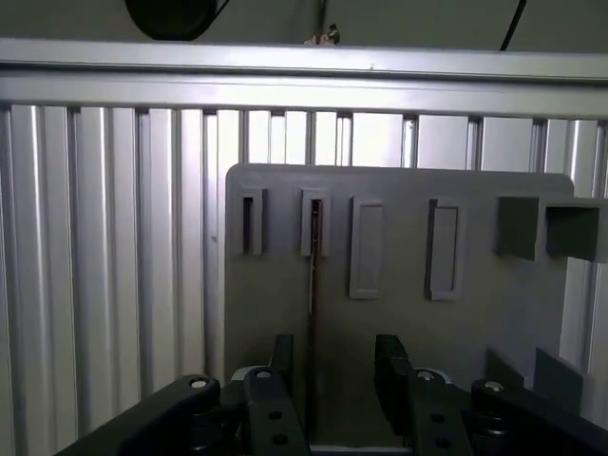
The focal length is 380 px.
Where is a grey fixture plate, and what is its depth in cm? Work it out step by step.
Pixel: (501, 301)
Opposite edges: (226, 302), (562, 312)
Size in pixels = sqrt((562 - 226)^2 + (312 - 302)^2) = 336 px
Actual size ≈ 20.5 cm
Distance = focal length * actual size / size in pixels = 380 * 20.5 / 336 = 23.2 cm
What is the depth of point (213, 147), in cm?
22.2
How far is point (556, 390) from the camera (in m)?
0.213
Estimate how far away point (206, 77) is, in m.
0.219
